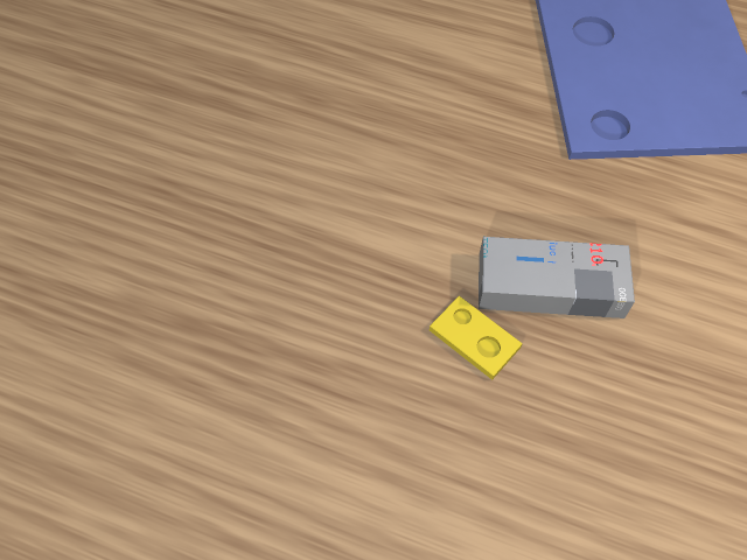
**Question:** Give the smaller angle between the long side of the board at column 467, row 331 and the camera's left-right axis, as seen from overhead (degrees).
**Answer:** Approximately 42 degrees.

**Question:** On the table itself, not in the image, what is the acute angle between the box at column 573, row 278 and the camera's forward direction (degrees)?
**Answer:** Approximately 86 degrees.

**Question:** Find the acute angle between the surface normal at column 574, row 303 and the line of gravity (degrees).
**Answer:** Approximately 89 degrees.

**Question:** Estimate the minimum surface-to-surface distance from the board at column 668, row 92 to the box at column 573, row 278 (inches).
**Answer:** Approximately 4 inches.

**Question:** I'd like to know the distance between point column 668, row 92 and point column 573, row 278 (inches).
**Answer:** Approximately 9 inches.

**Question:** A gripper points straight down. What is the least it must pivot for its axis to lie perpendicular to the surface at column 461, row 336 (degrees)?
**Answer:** Approximately 0 degrees.

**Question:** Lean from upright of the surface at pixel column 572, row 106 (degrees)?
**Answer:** Approximately 90 degrees.

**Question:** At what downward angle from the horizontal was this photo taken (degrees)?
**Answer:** Approximately 60 degrees.

